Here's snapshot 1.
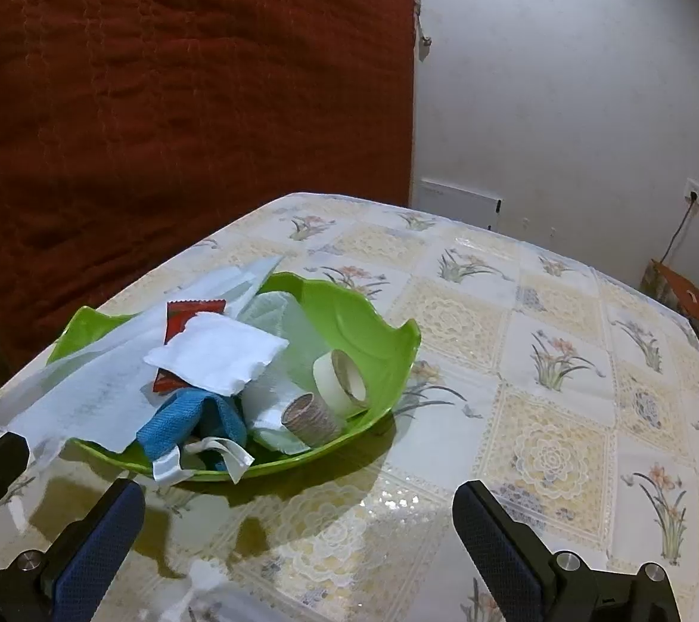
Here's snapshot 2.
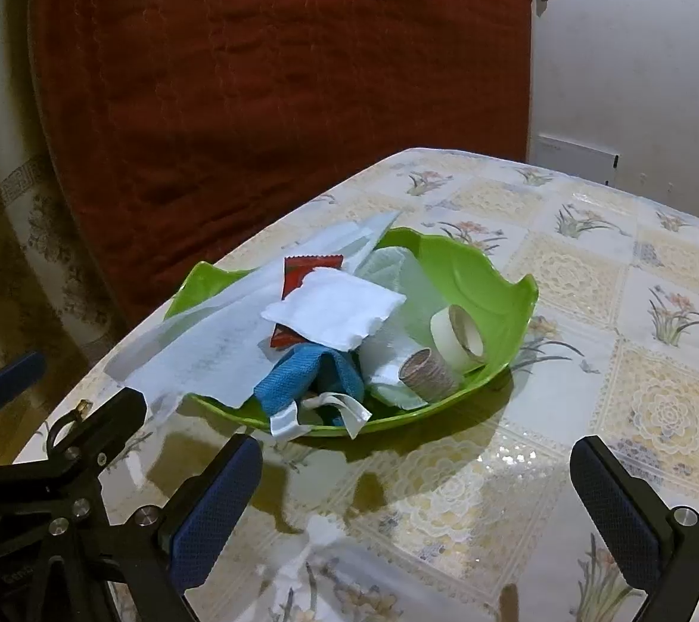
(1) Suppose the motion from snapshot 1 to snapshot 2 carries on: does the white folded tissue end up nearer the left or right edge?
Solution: right
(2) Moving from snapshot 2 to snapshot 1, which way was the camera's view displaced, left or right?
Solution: right
